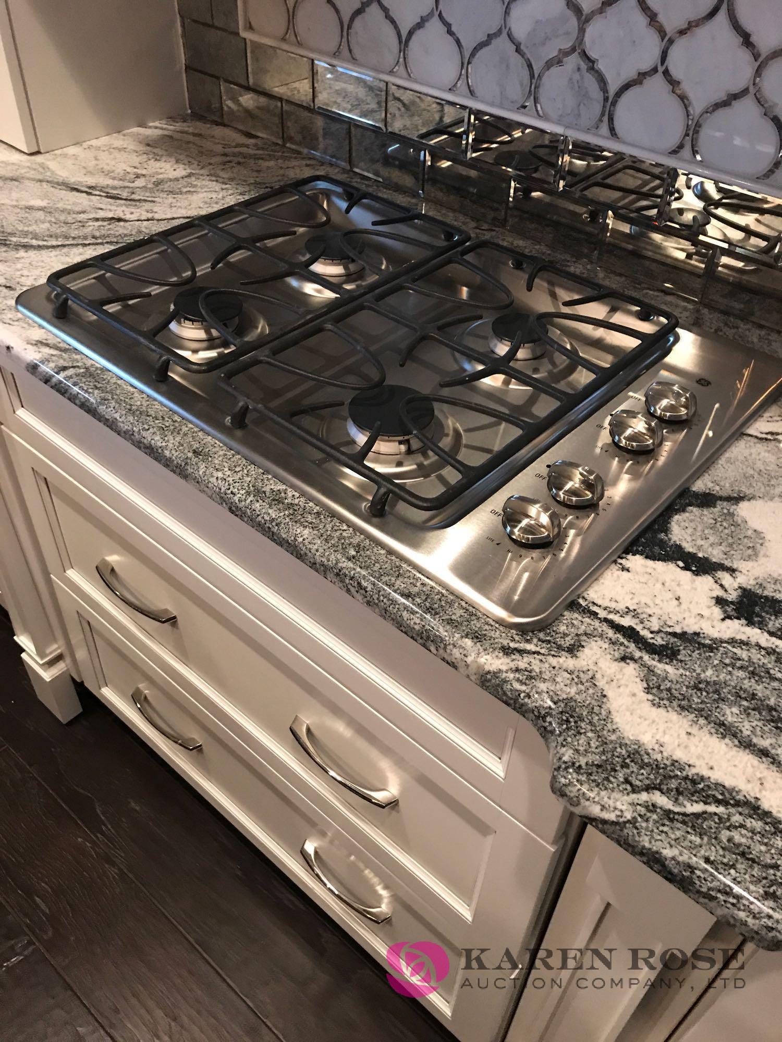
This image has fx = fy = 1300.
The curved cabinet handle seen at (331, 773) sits 4.2 ft from the camera.
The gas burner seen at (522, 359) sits 4.2 ft from the camera.
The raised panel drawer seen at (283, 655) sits 4.1 ft from the camera.
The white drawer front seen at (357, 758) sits 4.2 ft from the camera.
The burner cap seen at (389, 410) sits 3.8 ft from the camera.
